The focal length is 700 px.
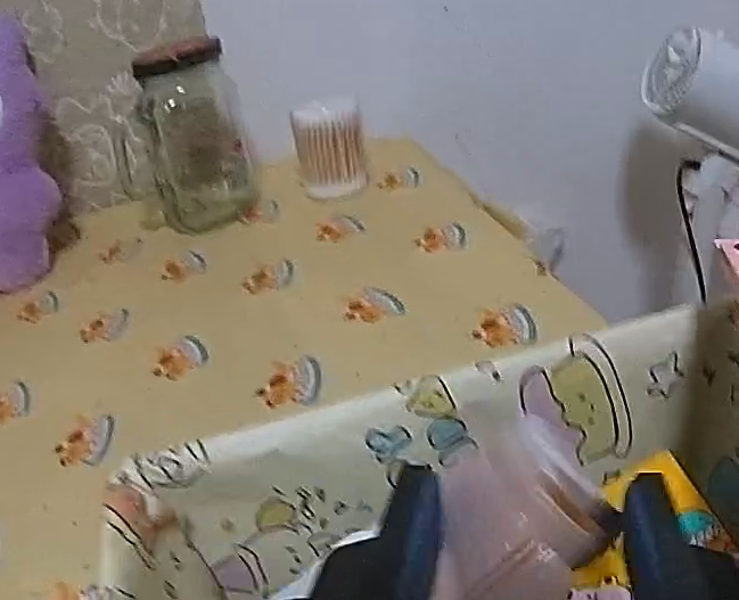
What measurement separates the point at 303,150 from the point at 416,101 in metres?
0.18

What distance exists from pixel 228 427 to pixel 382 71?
0.42 metres

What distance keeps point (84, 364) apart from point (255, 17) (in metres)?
0.35

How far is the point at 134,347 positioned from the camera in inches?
16.44

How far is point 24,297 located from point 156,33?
252 mm

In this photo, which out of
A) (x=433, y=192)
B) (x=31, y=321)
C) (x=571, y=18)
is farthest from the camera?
(x=571, y=18)

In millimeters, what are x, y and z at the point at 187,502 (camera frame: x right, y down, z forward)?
(-50, 53, 179)

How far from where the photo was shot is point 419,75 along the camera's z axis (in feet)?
2.18

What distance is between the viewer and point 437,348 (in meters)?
0.36

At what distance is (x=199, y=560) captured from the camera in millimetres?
186

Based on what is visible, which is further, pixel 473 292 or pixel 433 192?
pixel 433 192

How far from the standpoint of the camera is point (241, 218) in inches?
21.97

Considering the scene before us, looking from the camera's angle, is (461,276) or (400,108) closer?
(461,276)

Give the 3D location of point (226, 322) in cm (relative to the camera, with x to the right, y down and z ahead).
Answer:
(-8.8, 1.4, 42.5)

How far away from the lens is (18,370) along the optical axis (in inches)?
16.47

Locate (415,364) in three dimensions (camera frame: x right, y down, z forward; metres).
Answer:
(0.023, 0.033, 0.358)

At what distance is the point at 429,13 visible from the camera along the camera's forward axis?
63.5 centimetres

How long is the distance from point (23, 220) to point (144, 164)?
0.15 m

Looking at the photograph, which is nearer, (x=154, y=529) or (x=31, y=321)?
(x=154, y=529)

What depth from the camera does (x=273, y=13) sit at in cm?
59.8

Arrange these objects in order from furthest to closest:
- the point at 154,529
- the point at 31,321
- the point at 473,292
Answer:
the point at 31,321
the point at 473,292
the point at 154,529

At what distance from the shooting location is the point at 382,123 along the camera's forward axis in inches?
26.63

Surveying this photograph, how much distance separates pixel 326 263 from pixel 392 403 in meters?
0.29
